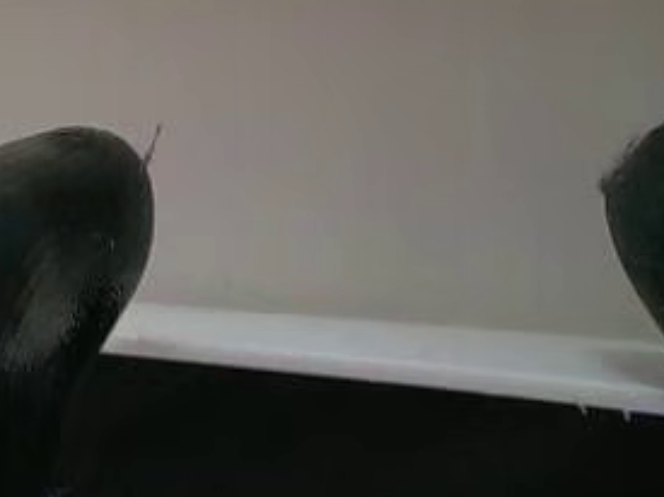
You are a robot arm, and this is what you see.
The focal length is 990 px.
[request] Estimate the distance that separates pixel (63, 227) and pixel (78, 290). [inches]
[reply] About 0.3 inches.
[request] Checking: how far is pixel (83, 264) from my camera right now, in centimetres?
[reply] About 8.8 centimetres.
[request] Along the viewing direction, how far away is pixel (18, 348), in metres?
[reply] I'd say 0.072 metres.
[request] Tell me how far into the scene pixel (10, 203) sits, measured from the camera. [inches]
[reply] Looks like 2.9 inches.
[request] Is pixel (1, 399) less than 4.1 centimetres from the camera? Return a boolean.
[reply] False
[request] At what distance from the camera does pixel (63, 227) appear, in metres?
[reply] 0.081 metres.
